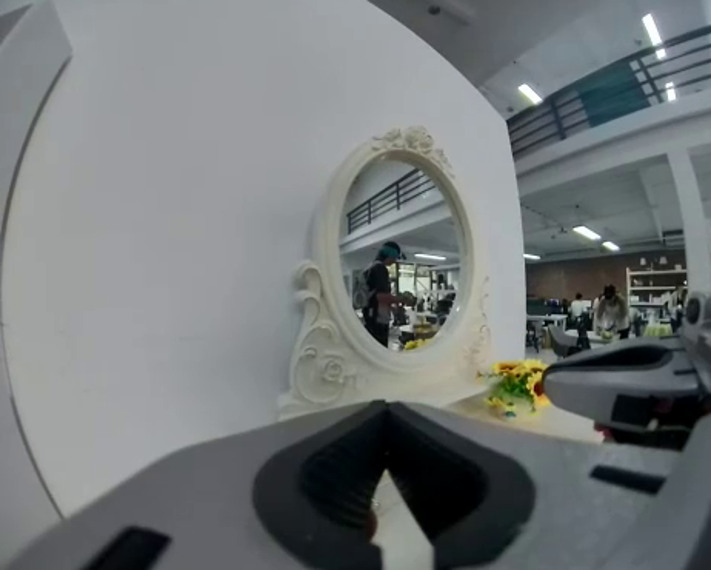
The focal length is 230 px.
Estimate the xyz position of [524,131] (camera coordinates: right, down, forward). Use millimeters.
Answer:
(2463, -2364, 2574)

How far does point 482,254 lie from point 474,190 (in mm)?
273

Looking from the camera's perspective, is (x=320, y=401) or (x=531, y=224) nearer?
(x=320, y=401)

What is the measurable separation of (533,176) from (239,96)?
11.601ft

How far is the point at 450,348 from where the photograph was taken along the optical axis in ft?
2.098

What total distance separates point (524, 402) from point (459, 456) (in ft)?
1.910

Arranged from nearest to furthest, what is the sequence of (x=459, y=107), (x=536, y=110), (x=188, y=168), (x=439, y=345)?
(x=188, y=168) < (x=439, y=345) < (x=459, y=107) < (x=536, y=110)

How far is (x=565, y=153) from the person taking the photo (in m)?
1.921

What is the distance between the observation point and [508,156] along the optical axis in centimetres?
92.7

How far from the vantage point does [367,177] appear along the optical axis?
0.575 meters

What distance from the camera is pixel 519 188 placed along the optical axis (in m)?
2.715

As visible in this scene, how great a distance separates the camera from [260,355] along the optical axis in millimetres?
525

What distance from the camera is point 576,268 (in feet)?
15.669

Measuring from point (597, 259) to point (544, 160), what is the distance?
15.331ft

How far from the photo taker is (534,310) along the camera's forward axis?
4.633 metres

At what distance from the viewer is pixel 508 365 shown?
0.540 m

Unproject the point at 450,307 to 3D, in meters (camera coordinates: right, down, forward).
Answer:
(0.309, 0.074, 0.717)

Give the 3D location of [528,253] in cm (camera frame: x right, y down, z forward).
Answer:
(459.5, -87.3, 515.4)

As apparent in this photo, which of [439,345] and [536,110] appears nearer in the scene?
[439,345]

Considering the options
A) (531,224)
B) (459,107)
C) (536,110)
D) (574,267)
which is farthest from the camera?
(574,267)

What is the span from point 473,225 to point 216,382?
85.6cm

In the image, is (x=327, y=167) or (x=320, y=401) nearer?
(x=320, y=401)

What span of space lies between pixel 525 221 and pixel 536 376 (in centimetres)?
445.3
